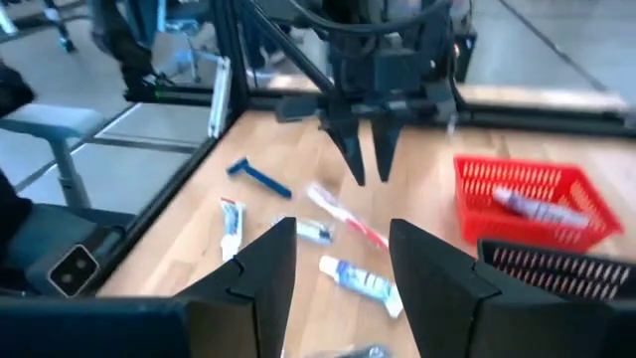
Prompt: How far back from the spot at (551, 102) is the spot at (26, 57) along the optical axis, in m? Round it. Tell me briefly.
Response: My estimate is 2.8m.

Prompt: How far back from the spot at (90, 174) is the spot at (202, 35) along the optical axis, in m? Round it. Tell me briefly.
Response: My estimate is 1.0m.

Prompt: How far back from the spot at (284, 251) is the spot at (87, 288) along the optical axis, in m? Round it. Tell me briefly.
Response: My estimate is 0.3m.

Prompt: Can you tell how far the spot at (579, 69) is from the camera, in m? Round it. Tell me briefly.
Response: 2.9m, roughly.

Prompt: Judging from the image, how far is the spot at (551, 102) from the spot at (26, 57), in m? Round it. Tell me briefly.
Response: The distance is about 4.7m.

